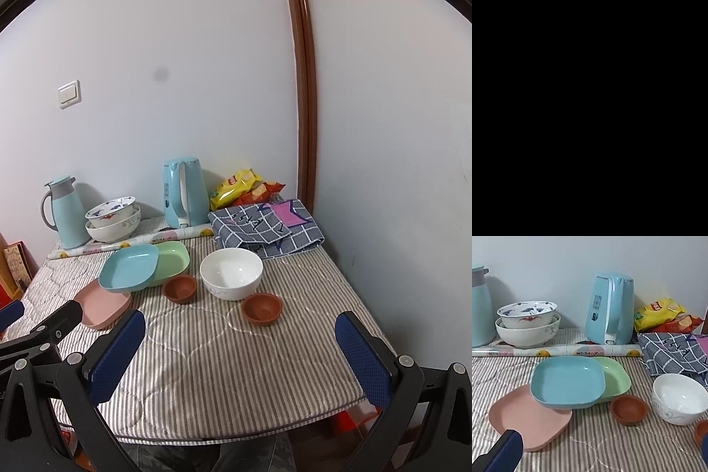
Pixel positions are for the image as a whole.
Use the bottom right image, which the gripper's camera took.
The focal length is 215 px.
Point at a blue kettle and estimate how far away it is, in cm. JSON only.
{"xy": [611, 310], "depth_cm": 51.2}
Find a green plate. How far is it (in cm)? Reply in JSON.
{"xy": [616, 376], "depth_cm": 51.0}
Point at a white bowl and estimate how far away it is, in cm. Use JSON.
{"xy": [681, 399], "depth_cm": 44.6}
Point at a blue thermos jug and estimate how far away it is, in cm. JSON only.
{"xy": [472, 306], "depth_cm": 48.9}
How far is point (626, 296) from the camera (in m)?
0.57
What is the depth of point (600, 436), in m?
0.37
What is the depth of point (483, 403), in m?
0.39
